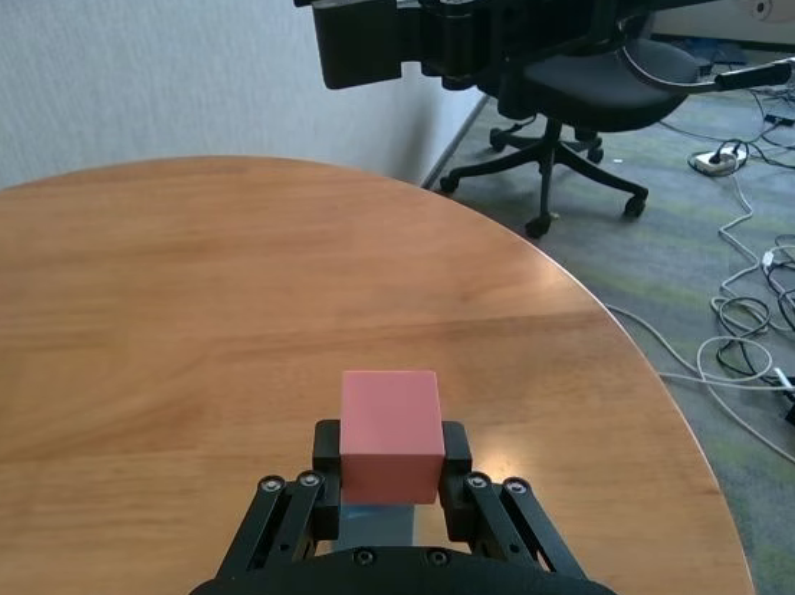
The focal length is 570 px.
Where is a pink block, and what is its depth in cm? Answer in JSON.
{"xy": [391, 446], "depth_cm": 15.3}
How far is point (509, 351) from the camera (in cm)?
31.6
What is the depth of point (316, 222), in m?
0.418
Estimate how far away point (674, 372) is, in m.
1.263
